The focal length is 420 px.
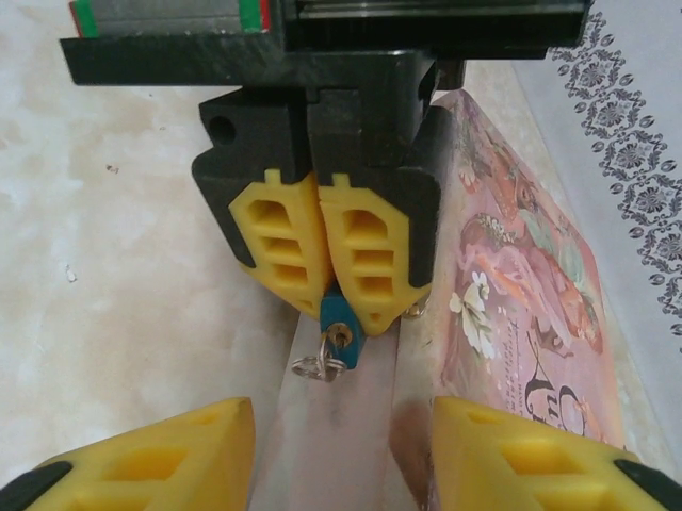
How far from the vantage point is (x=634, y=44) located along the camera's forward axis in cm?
50.2

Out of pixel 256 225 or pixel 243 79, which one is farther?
pixel 256 225

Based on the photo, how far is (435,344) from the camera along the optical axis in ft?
0.449

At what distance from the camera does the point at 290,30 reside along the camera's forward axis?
0.231 feet

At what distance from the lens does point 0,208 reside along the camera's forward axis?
0.170 metres

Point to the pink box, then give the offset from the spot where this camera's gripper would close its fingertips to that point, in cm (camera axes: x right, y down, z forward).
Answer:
(523,298), offset (8.4, -1.7, 10.1)

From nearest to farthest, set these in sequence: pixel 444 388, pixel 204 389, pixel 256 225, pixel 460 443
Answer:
pixel 460 443 → pixel 256 225 → pixel 444 388 → pixel 204 389

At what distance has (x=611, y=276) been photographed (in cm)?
52.3

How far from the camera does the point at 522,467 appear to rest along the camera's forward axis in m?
0.073

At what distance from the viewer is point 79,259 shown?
0.181 metres

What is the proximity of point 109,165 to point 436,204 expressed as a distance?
18.0cm

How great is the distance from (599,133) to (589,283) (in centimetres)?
36.0

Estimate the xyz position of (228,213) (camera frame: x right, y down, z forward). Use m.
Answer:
(-0.027, -0.011, 0.102)

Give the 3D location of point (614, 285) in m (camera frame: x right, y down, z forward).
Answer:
(0.342, 0.032, 0.520)

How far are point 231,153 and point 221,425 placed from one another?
5.4 cm

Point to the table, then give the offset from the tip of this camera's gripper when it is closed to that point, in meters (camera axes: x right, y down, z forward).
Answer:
(129,298), offset (-0.096, -0.018, 0.094)

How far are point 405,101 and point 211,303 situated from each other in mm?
164

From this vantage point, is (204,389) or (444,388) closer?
(444,388)

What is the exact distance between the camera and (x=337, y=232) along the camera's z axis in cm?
9.8
